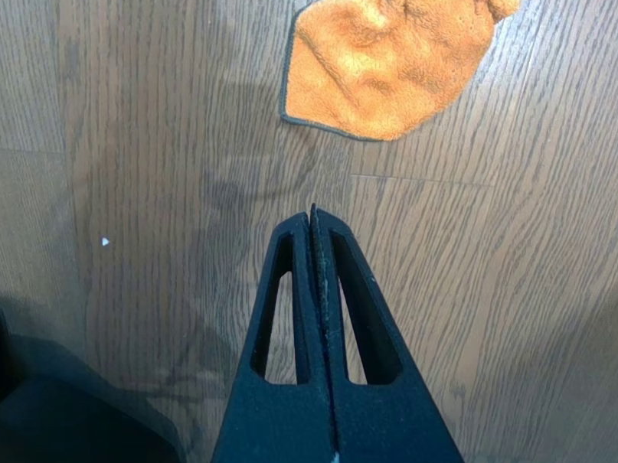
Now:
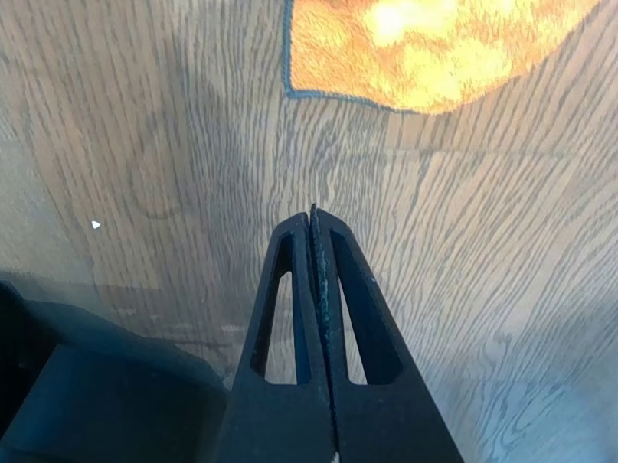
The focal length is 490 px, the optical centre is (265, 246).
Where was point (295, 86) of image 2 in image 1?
[288, 113]
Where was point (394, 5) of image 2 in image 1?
[356, 57]
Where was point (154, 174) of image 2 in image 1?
[168, 190]
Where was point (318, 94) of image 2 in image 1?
[304, 122]
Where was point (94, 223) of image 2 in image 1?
[104, 241]
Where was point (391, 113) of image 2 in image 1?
[355, 142]
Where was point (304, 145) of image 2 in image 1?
[290, 168]
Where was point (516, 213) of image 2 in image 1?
[453, 241]
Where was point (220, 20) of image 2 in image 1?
[240, 65]
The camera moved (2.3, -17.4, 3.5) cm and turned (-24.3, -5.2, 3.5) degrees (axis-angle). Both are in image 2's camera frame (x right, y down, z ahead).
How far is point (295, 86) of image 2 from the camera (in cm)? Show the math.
Same point in image 1: (288, 113)
Lens distortion: small
Corrected for the turn = (288, 113) rotated by (24.3, 5.2, -3.5) degrees = (327, -164)
Disparity in y = -164 - 86 = -250 px
Pixels from centre = -164 - 246 = -410 px
Depth = (focal length * move down - pixels from centre * move ahead) / disparity = (490 * (-17.4) - (-410) * 3.5) / (-250) = (-8526 - (-1435)) / (-250) = -7091 / (-250) = 28.4 cm
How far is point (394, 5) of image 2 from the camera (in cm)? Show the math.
Same point in image 1: (356, 57)
Lens distortion: small
Corrected for the turn = (356, 57) rotated by (24.3, 5.2, -3.5) degrees = (419, -271)
Disparity in y = -271 - 5 = -276 px
Pixels from centre = -271 - 246 = -517 px
Depth = (focal length * move down - pixels from centre * move ahead) / disparity = (490 * (-17.4) - (-517) * 3.5) / (-276) = (-8526 - (-1809.5)) / (-276) = -6716.5 / (-276) = 24.3 cm
